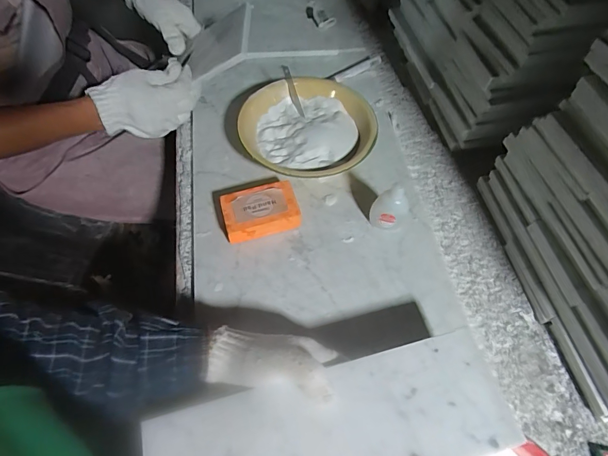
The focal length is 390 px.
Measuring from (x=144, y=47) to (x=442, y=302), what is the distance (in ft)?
2.367

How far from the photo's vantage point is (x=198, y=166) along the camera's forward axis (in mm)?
543

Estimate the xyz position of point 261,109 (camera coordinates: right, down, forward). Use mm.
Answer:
(-62, -175, 570)

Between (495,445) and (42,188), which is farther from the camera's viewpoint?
(42,188)

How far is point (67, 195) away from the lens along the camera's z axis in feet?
2.042

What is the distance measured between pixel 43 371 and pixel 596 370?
1.659 ft

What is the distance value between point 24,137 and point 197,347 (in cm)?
36.0

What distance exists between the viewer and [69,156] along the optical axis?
60.6cm

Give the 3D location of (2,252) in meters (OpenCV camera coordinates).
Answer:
(-0.510, 0.041, 0.653)

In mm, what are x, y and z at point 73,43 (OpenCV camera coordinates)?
(-357, -287, 599)

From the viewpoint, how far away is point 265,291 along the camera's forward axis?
450 millimetres

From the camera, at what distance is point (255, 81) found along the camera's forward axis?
63.1cm

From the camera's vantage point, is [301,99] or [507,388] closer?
[507,388]

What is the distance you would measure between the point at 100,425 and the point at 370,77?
60.0cm

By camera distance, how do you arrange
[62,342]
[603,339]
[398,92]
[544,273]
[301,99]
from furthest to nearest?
[398,92] > [301,99] > [544,273] > [603,339] > [62,342]

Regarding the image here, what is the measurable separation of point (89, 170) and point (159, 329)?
0.390 meters

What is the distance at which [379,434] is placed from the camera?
12.74 inches

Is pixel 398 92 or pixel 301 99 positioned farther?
pixel 398 92

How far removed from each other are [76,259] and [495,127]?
0.682 metres

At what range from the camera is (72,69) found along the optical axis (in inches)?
23.88

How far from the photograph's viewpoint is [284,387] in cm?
33.7

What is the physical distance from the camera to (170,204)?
67.1 centimetres

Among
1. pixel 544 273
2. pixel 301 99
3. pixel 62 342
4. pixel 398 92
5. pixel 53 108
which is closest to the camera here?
pixel 62 342
